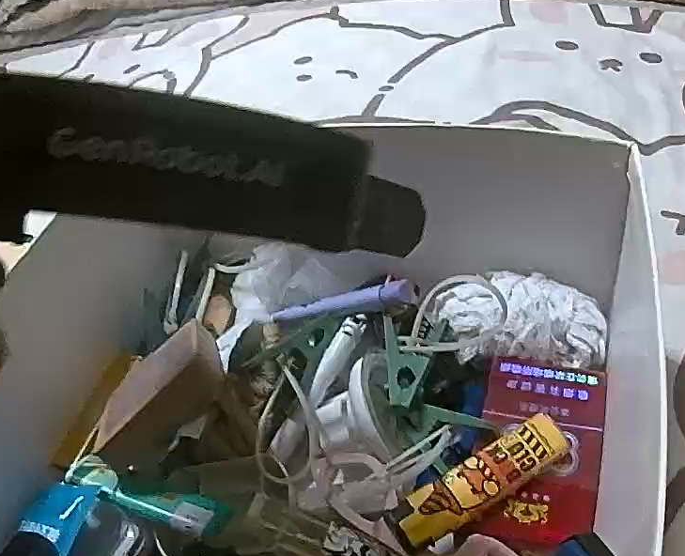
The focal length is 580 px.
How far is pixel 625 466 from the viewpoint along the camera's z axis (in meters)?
0.163

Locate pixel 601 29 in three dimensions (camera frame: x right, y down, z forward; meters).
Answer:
(0.280, -0.279, 0.547)

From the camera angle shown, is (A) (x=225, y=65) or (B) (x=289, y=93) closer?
(B) (x=289, y=93)

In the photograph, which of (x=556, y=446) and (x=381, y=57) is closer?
(x=556, y=446)

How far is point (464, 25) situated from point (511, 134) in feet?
1.396

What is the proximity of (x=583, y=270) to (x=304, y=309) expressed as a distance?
139mm

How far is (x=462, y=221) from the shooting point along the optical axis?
10.80 inches

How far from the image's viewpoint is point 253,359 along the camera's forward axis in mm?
259

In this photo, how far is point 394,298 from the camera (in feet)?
0.879

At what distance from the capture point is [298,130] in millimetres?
95

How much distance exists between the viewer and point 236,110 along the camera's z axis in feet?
0.290

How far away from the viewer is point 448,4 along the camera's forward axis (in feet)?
2.102

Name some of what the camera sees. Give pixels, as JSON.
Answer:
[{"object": "box", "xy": [642, 327]}]

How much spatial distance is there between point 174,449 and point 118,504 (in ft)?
0.121

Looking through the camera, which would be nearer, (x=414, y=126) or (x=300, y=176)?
(x=300, y=176)

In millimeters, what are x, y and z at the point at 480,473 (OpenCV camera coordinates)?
(54, 74, 211)

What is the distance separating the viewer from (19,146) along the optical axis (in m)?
0.071

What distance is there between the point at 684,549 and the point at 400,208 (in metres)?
0.195
